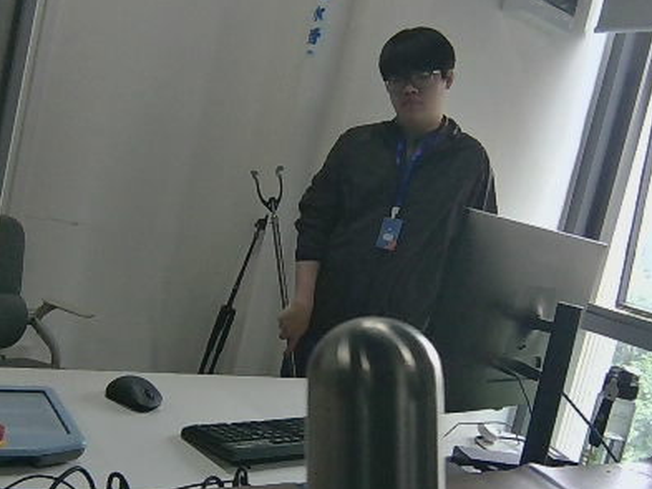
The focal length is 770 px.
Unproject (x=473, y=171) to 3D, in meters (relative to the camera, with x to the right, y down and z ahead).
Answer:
(0.411, -0.203, 2.163)

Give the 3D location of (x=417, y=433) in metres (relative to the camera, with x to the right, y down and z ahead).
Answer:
(0.014, 0.029, 0.119)

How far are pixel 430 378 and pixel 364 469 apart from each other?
19 millimetres

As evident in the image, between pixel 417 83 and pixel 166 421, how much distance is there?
3.978 ft

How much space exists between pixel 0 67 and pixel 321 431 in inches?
21.63

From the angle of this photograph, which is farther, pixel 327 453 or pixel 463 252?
pixel 463 252

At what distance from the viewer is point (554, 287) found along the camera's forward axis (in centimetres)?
136.1

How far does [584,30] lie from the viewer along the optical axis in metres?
2.886

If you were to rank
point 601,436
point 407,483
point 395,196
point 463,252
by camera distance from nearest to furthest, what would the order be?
point 407,483 < point 463,252 < point 601,436 < point 395,196

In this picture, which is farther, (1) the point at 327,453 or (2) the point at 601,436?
(2) the point at 601,436

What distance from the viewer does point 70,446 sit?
1007 mm

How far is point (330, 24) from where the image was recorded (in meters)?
2.696

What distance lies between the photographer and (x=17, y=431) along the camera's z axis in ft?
3.333

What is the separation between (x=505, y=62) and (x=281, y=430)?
6.121 feet

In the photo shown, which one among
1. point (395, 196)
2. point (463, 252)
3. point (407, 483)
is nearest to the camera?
point (407, 483)

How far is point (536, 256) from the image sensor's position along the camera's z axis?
128.4 centimetres

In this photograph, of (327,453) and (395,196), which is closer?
(327,453)

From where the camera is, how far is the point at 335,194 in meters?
2.211

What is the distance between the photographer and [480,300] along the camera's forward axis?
1184 mm

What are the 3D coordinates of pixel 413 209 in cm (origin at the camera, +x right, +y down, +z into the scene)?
(24.0, -9.5, 211.5)

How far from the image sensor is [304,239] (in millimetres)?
2227

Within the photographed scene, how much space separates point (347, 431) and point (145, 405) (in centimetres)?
122.4
